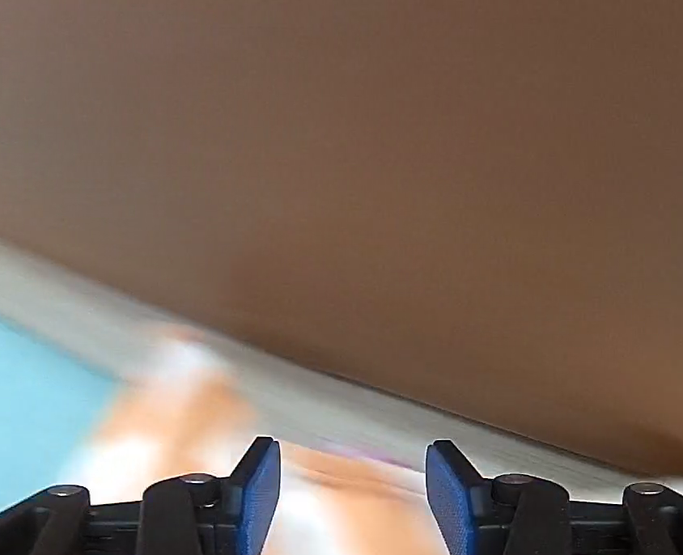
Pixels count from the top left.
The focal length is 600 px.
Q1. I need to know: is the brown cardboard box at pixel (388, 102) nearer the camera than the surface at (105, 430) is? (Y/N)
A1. Y

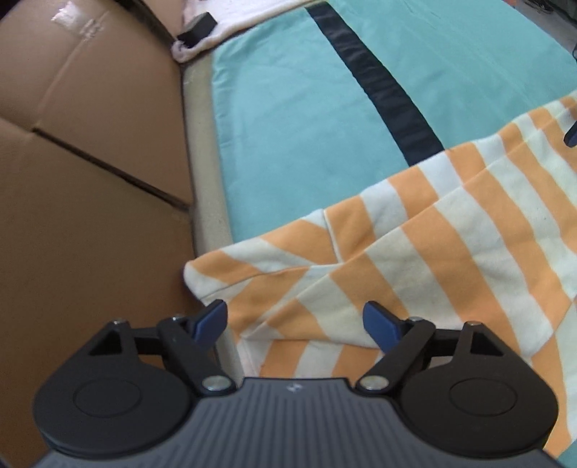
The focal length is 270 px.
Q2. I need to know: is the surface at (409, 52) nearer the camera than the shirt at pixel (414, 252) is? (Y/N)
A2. N

